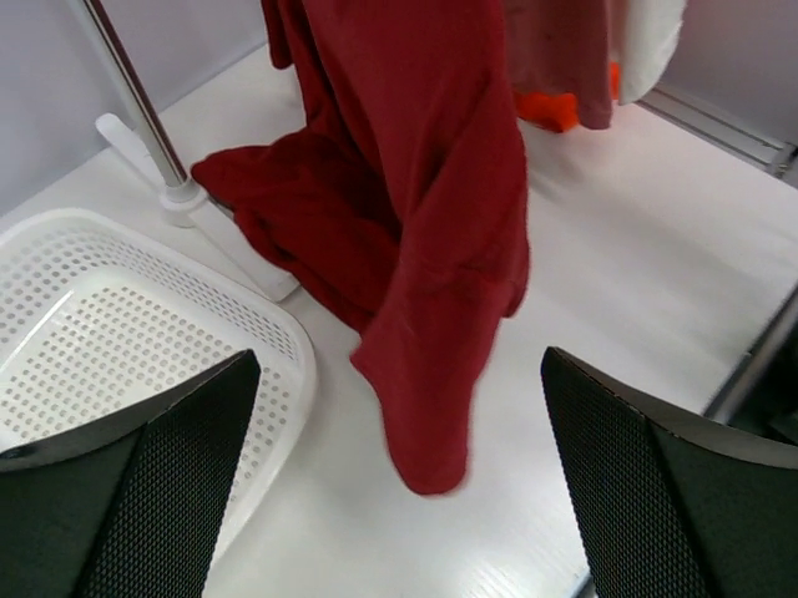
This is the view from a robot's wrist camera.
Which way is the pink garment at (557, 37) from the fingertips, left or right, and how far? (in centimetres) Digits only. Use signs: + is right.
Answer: 15.0
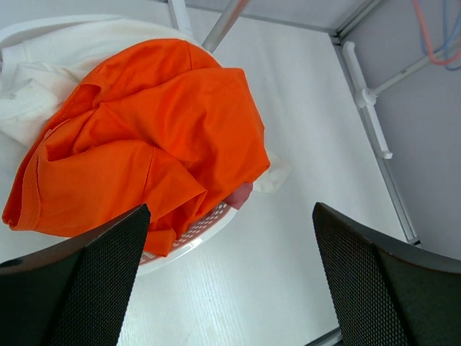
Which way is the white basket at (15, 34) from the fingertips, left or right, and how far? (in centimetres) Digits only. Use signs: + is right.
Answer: -26.7
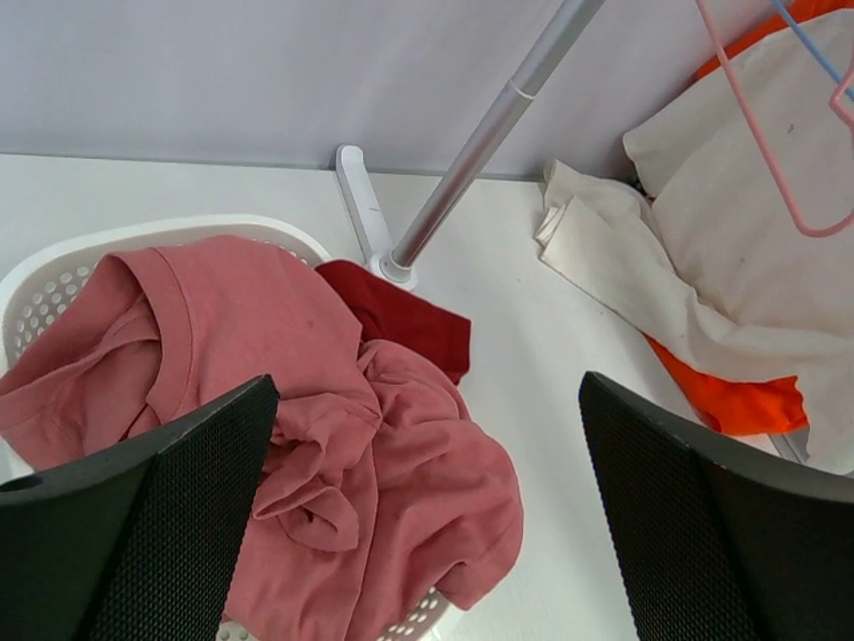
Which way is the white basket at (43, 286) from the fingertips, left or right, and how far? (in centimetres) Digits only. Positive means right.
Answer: -26.4
